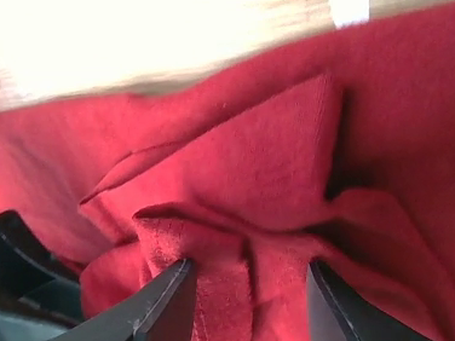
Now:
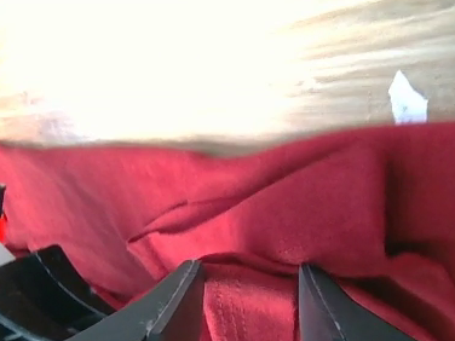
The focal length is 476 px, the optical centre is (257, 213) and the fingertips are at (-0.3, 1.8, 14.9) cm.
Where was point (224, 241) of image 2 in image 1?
[169, 189]
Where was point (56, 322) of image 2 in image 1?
[7, 291]
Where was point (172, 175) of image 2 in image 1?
[114, 124]
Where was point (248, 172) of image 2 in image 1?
[189, 109]
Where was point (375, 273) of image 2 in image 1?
[325, 217]
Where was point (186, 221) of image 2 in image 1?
[132, 173]
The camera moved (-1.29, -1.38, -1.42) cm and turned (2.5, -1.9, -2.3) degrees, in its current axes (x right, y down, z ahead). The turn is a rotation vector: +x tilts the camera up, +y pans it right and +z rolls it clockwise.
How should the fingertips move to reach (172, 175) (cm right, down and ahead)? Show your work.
Match in image 1: (114, 124)
Lens distortion: small
With the camera's turn undone = (114, 124) rotated by (-2.5, 1.9, 2.3) degrees = (135, 141)
Shift in x = 135 - 172 = -37 px
Pixels from centre = 135 - 257 = -122 px
Depth = (focal length * move right - pixels from centre * move ahead) / shift = (476 * (-1.29) - (-122) * (-1.42)) / (-37) = (-614.04 - 173.24) / (-37) = -787.28 / (-37) = 21.3 cm
Right of the camera = (x - centre x) * depth / focal length = (172 - 257) * 21.3 / 476 = -3.8 cm
Down from the camera = (y - centre y) * depth / focal length = (175 - 213) * 21.3 / 476 = -1.7 cm
Offset = (right, down, depth) - fingertips = (-3.8, -1.7, 21.3) - (-0.3, 1.8, 14.9) = (-3.5, -3.5, 6.4) cm
If I closed now, would that point be between the fingertips? no
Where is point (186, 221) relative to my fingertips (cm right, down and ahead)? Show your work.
Match in image 1: (132, 173)
Lens distortion: small
With the camera's turn undone = (132, 173) rotated by (-2.5, 1.9, 2.3) degrees = (150, 189)
Shift in x = 150 - 186 = -36 px
Pixels from centre = 150 - 257 = -107 px
Depth = (focal length * move right - pixels from centre * move ahead) / shift = (476 * (-1.29) - (-107) * (-1.42)) / (-36) = (-614.04 - 151.94) / (-36) = -765.98 / (-36) = 21.3 cm
Right of the camera = (x - centre x) * depth / focal length = (186 - 257) * 21.3 / 476 = -3.2 cm
Down from the camera = (y - centre y) * depth / focal length = (221 - 213) * 21.3 / 476 = 0.4 cm
Offset = (right, down, depth) - fingertips = (-3.2, 0.4, 21.3) - (-0.3, 1.8, 14.9) = (-2.9, -1.4, 6.4) cm
If I closed now, would that point be between the fingertips? no
